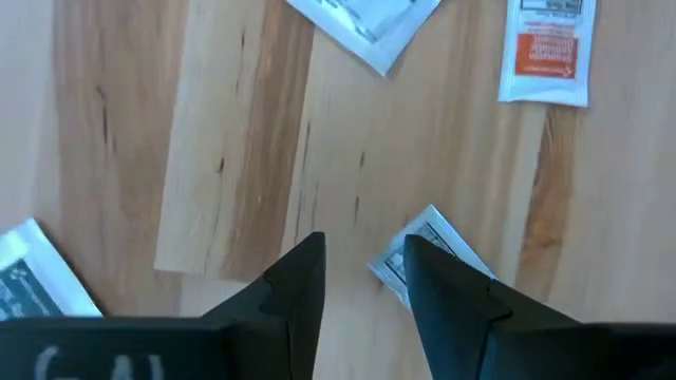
Give me the depth of the orange label. [cm] Number only. Answer: 12.5
Would a 4 centimeters slot accommodate the orange label widthwise? Return a boolean. Answer: True
What's the z-distance of the white packet seen at (550,24) from the camera, in cm? Number only. Answer: 12.5
